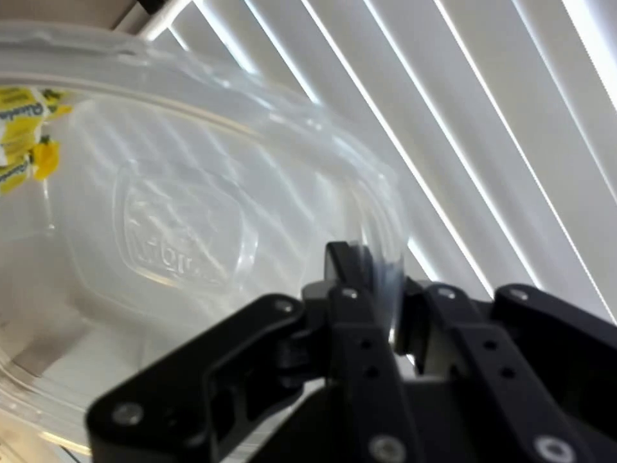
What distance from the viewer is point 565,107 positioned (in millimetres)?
642

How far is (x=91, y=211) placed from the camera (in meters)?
0.214

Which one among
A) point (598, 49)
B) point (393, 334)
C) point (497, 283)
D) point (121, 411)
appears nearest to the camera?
point (121, 411)

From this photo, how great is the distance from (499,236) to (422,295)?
0.692 metres

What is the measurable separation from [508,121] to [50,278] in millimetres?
626

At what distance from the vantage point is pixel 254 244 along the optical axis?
219mm

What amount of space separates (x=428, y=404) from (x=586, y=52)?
65.3cm

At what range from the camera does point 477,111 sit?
679 mm

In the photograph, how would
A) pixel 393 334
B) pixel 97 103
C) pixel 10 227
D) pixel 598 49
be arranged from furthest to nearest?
pixel 598 49 → pixel 10 227 → pixel 97 103 → pixel 393 334

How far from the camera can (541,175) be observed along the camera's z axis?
0.697 meters

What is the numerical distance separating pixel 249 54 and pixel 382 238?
670mm

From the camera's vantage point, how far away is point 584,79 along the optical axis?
0.619 meters

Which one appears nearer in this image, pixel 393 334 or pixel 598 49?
pixel 393 334

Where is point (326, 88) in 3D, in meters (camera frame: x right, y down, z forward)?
(0.027, -0.220, 0.731)

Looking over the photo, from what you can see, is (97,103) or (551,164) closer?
(97,103)

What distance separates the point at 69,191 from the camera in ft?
0.686

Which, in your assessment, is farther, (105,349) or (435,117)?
(435,117)

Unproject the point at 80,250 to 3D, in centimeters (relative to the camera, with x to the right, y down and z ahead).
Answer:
(-11.3, 0.9, 22.5)

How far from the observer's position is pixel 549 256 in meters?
0.756

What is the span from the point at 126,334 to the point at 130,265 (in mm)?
38

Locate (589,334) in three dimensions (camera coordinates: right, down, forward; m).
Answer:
(0.064, 0.023, 0.112)

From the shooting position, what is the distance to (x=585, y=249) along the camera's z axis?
0.733 meters

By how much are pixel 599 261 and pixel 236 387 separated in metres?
0.776
